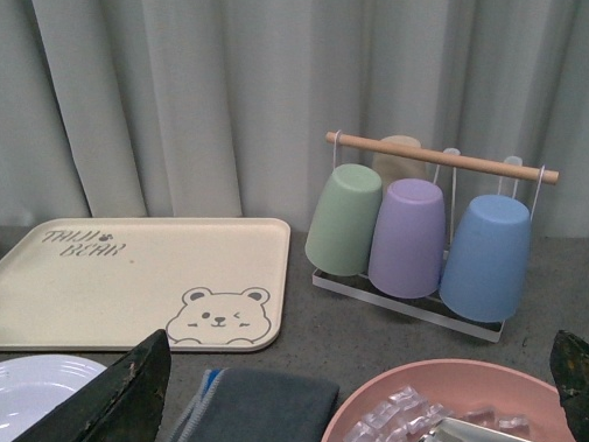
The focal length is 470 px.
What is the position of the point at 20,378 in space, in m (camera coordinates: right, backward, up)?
(-0.255, -0.433, -0.147)

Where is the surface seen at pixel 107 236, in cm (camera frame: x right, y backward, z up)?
(-27.6, -69.8, -2.3)

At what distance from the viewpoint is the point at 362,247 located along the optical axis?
0.493m

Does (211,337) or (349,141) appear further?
(349,141)

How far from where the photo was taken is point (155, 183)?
27.49 inches

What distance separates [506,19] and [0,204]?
2.529 ft

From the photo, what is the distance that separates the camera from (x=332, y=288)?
0.575 m

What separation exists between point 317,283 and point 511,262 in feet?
0.806

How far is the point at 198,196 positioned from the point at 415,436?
1.557 feet

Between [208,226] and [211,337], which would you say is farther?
[208,226]

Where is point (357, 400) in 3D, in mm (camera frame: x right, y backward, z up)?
(43, -311, -123)

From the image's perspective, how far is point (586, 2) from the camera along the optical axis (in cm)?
56.3

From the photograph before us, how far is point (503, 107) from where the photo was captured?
1.996 ft

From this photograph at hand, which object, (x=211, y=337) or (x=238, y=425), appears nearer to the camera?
(x=238, y=425)

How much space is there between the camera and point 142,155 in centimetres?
67.9

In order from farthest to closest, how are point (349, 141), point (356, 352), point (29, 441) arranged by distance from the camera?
point (349, 141) > point (356, 352) > point (29, 441)

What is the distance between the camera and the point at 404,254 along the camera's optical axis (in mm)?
452

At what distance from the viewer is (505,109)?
608 millimetres

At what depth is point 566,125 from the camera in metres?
0.632

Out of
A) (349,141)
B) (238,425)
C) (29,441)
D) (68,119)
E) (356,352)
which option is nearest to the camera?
(29,441)

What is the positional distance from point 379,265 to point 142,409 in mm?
407

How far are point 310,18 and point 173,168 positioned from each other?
271 mm

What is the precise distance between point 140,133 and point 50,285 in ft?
0.768
